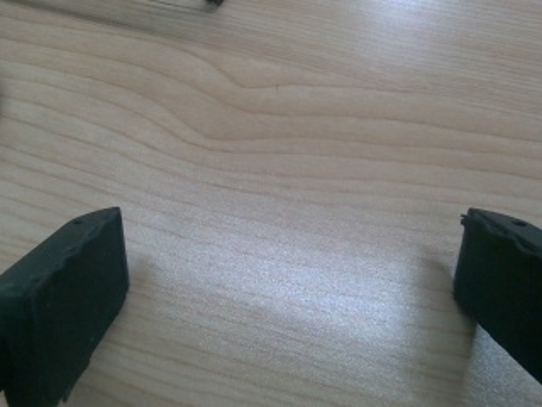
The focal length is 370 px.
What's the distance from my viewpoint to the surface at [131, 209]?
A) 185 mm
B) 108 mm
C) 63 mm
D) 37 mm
B)
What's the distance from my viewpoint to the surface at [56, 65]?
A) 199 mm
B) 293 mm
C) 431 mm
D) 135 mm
D)
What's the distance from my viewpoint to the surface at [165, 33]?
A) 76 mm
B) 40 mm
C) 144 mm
C)
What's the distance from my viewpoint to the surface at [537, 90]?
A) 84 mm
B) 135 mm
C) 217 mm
B)
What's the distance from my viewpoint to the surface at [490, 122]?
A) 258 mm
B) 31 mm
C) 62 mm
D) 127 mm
D)
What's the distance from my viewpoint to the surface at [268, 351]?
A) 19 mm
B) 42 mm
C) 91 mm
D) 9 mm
C)
